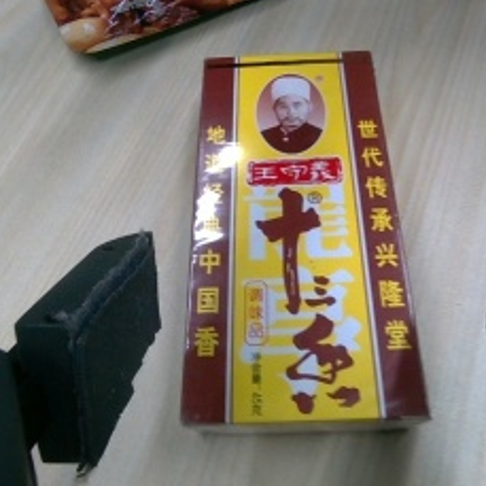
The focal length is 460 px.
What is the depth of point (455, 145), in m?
0.170
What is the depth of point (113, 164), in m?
0.169
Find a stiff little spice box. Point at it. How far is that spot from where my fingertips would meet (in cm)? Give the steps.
Where the fingertips would meet: at (326, 257), depth ~ 11.2 cm
Stiff little spice box: at (304, 363), depth ~ 11.1 cm
Forward = object depth - fingertip depth = 11.1 - 11.2 = -0.1 cm
Right of the fingertips ~ -0.5 cm
Down from the fingertips ~ 2.6 cm
Straight-line distance = sqrt(forward**2 + right**2 + down**2) = sqrt((-0.1)**2 + (-0.5)**2 + 2.6**2) = 2.6 cm
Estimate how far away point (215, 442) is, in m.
0.126
